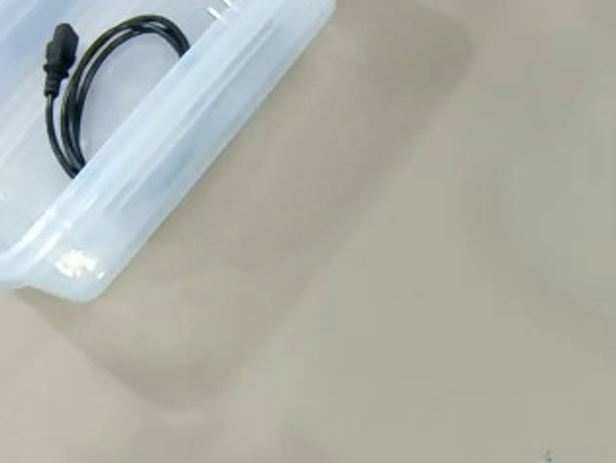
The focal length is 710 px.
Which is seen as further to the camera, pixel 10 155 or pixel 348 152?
pixel 10 155

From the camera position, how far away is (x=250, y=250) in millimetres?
458

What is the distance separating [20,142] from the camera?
0.514 metres

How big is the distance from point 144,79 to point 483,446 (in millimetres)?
349

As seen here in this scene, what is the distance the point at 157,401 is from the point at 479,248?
0.728ft

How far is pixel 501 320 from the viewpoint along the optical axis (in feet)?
1.352

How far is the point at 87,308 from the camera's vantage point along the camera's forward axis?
0.462m

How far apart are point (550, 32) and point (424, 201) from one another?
0.166 m

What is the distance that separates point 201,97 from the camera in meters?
0.410

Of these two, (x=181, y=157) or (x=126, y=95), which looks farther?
(x=126, y=95)

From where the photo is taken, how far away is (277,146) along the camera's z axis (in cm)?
48.4

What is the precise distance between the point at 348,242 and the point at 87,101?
0.753ft

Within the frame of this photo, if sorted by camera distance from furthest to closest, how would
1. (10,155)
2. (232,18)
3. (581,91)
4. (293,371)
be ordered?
(10,155) → (581,91) → (293,371) → (232,18)

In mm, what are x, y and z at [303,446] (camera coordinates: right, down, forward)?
(-3, 125, 403)

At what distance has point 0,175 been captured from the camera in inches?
19.93

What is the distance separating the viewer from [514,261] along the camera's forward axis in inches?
16.72

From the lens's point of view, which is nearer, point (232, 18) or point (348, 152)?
point (232, 18)

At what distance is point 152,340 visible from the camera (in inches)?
17.54

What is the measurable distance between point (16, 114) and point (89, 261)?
17.6 cm

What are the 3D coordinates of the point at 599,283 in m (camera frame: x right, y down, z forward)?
(0.178, 0.029, 0.410)

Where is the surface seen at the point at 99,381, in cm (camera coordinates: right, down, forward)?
(-13.6, 9.5, 44.1)

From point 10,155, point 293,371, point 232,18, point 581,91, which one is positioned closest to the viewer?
point 232,18

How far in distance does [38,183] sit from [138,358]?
0.157m
